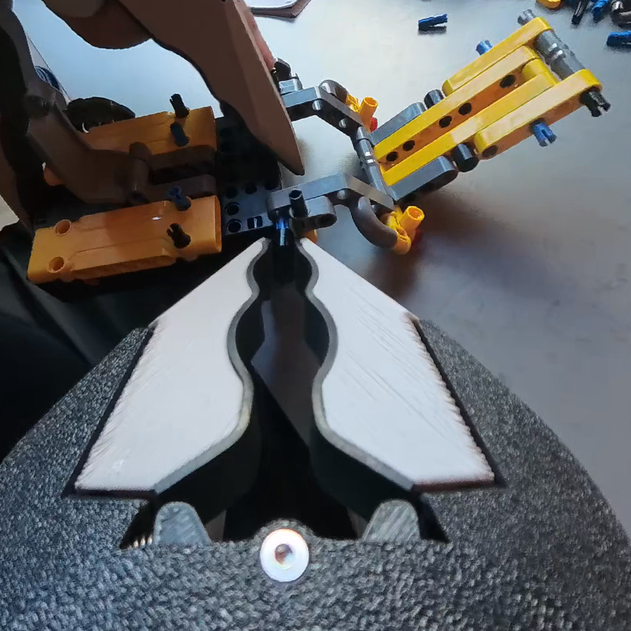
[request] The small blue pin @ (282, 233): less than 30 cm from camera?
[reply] yes
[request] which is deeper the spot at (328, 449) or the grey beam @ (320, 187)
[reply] grey beam @ (320, 187)
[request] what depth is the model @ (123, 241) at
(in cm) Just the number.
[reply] 14.6
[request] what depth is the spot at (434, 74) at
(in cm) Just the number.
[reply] 21.7
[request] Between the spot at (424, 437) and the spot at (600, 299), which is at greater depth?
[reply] spot at (600, 299)
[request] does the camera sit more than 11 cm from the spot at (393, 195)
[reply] yes
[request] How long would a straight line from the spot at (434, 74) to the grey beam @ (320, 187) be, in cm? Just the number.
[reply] 12.6
